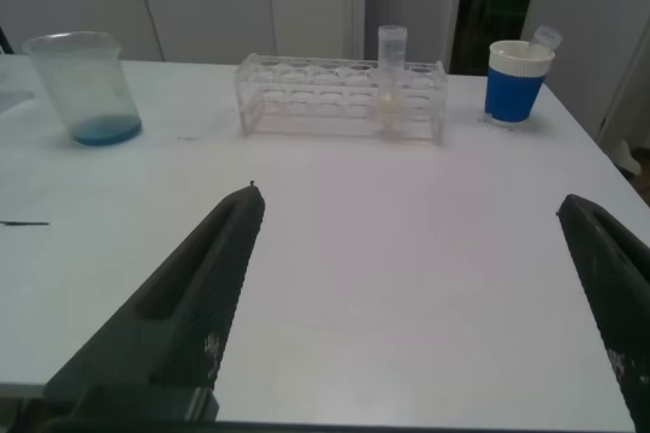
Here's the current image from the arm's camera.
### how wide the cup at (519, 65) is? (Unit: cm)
Something like 6 cm.

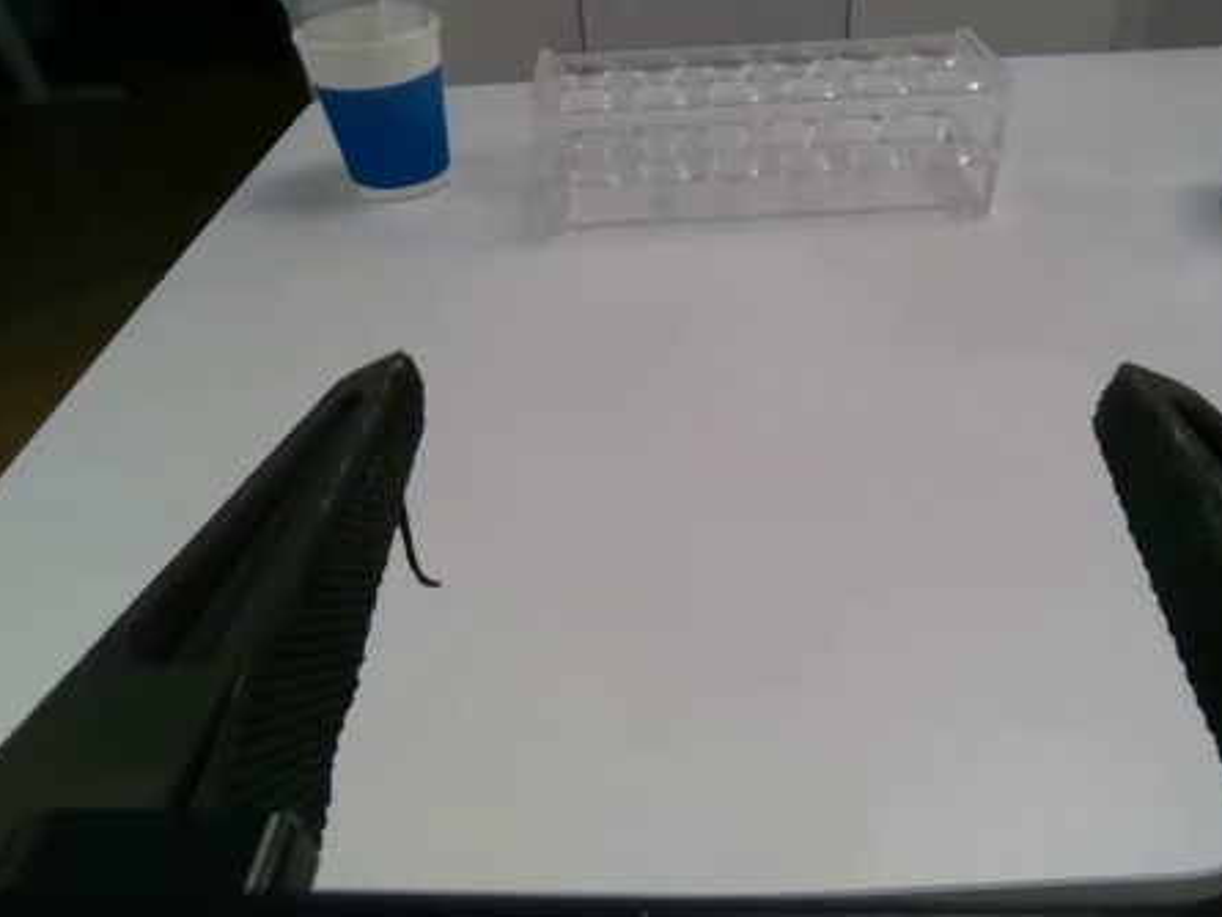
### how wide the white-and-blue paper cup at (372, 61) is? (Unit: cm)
Something like 6 cm.

